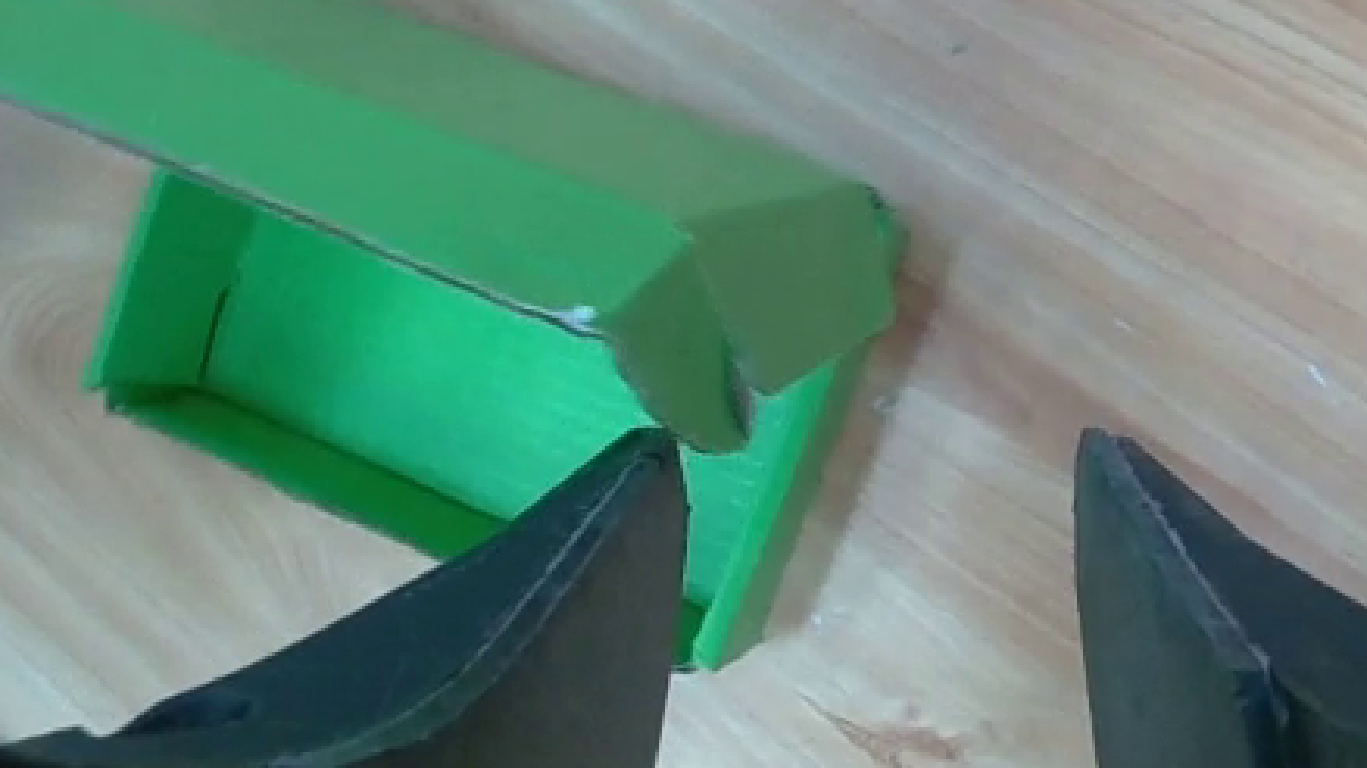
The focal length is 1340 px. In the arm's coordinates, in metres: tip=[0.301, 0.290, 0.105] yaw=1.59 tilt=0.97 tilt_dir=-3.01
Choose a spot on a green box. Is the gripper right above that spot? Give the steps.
Green box: at (479, 266)
Where the gripper would land: (932, 449)
Error right in the picture ≈ -0.027 m
Error up in the picture ≈ 0.020 m
Picture right, in the arm's axes = (cos(yaw), sin(yaw)) = (cos(1.59), sin(1.59)) = (-0.019, 1.000)
Picture up, in the arm's axes = (-sin(yaw), cos(yaw)) = (-1.000, -0.019)
Move = error right · picture right + error up · picture up = -0.027 · (-0.019, 1.000) + 0.020 · (-1.000, -0.019) = (-0.019, -0.027) m
Target = tip + move = (0.301, 0.290) + (-0.019, -0.027) = (0.282, 0.263) m
Distance to move = √((-0.019)² + (-0.027)²) = 0.033 m
Lined up (within 0.02 m)? 0.033 ≥ 0.02, so no
